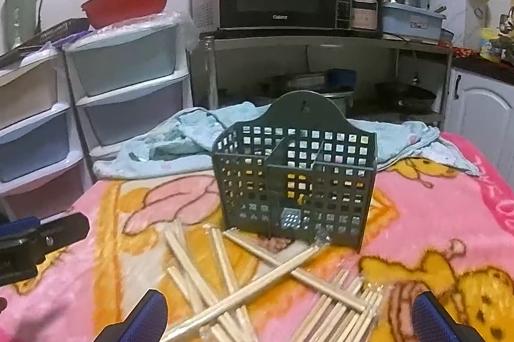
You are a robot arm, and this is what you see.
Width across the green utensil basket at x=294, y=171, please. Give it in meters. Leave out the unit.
0.173
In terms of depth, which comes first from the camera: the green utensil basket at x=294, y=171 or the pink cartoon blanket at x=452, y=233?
green utensil basket
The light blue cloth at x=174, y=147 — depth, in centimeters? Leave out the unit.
54.2
